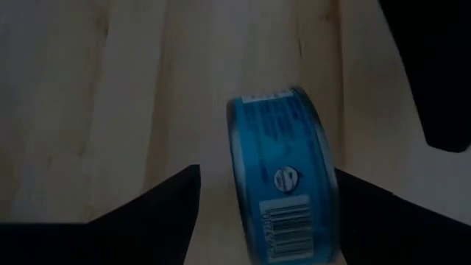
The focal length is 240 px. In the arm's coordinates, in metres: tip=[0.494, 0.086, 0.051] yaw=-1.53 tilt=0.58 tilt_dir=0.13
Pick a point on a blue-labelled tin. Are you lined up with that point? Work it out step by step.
Blue-labelled tin: at (280, 177)
Going straight down, the gripper lands at: (260, 174)
Offset right in the image ≈ 0.005 m
Offset up in the image ≈ -0.003 m
Image right, in the arm's axes = (cos(yaw), sin(yaw)) = (cos(-1.53), sin(-1.53)) = (0.041, -0.999)
Image up, in the arm's axes = (-sin(yaw), cos(yaw)) = (0.999, 0.041)
Move = offset right × image right + offset up × image up = 0.005 × (0.041, -0.999) + (-0.003) × (0.999, 0.041) = (-0.003, -0.005) m
New position = tip + move = (0.494, 0.086) + (-0.003, -0.005) = (0.491, 0.081) m
Distance to move = √((-0.003)² + (-0.005)²) = 0.006 m
Lined up (within 0.02 m)? 0.006 < 0.02, so yes
